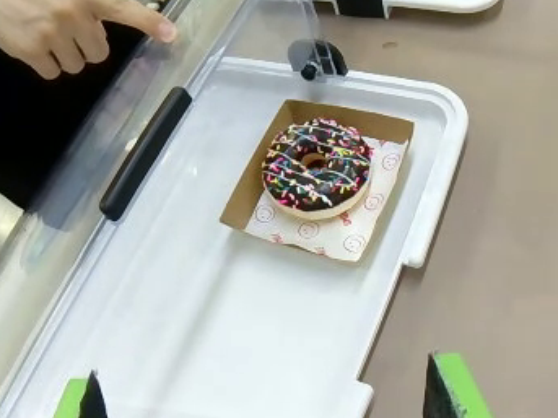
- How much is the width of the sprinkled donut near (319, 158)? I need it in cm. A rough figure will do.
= 9
